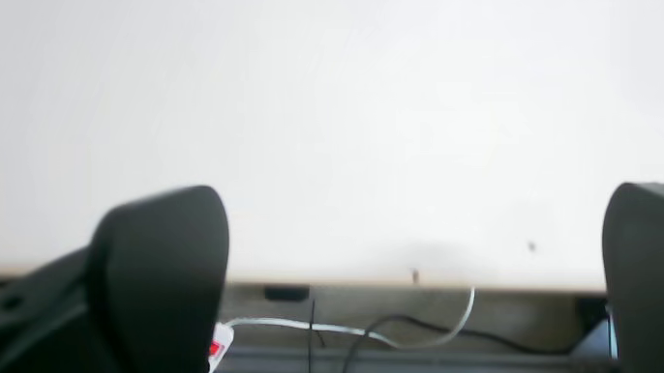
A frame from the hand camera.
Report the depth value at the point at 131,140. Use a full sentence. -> As far as I can tell, the point at 131,140 is 7.8 inches from the camera.
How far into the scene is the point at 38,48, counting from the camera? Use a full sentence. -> From the viewpoint of this photo, the point at 38,48 is 8.7 inches away.
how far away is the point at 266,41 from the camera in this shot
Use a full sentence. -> Measured from the camera, the point at 266,41 is 7.7 inches away.
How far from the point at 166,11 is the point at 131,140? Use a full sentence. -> A straight line from the point at 131,140 to the point at 166,11 would be 1.9 inches long.
